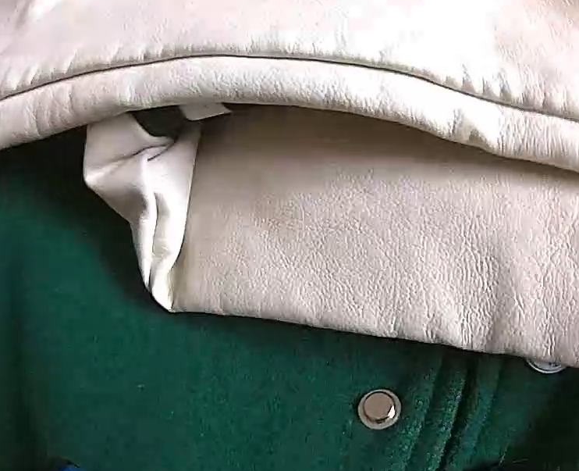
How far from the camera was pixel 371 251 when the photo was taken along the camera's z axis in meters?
0.10

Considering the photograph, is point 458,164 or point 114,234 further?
point 114,234

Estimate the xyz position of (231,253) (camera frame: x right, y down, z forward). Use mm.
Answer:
(-14, 4, 113)

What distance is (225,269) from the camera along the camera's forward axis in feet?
0.37

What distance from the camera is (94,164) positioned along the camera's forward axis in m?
0.11

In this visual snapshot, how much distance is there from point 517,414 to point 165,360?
0.304 ft

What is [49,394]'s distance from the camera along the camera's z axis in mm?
128

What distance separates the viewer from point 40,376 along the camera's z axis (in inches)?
5.17

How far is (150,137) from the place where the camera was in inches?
4.32

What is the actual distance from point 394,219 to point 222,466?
0.07 m

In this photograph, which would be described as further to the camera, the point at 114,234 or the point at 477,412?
the point at 114,234

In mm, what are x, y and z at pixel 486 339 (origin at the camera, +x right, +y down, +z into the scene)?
(40, 19, 89)

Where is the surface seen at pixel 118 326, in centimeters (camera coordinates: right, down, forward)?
(-5.0, 2.5, 13.2)

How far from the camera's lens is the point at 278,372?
116mm

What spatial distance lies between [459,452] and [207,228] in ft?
0.26

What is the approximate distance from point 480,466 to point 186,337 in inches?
3.27

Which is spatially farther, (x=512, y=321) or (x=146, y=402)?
(x=146, y=402)

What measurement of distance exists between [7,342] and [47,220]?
45mm

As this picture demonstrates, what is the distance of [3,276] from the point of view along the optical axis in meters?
0.15

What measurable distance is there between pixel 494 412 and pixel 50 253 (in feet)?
0.47

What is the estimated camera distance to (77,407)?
125 mm
